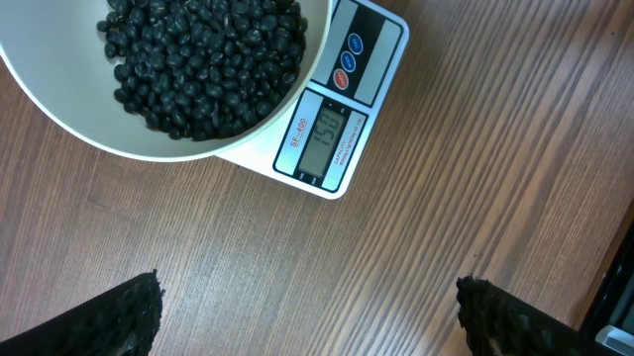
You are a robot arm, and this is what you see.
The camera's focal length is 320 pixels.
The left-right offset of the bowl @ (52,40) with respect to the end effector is 15.1 centimetres to the left.
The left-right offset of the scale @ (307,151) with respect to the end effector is 0.7 centimetres to the left.
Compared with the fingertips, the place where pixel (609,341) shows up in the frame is lower.
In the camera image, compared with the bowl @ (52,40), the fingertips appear lower.
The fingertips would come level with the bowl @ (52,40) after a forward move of 12.8 centimetres.
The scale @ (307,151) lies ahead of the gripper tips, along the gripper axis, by 16.5 centimetres.
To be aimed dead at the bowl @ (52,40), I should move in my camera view up.
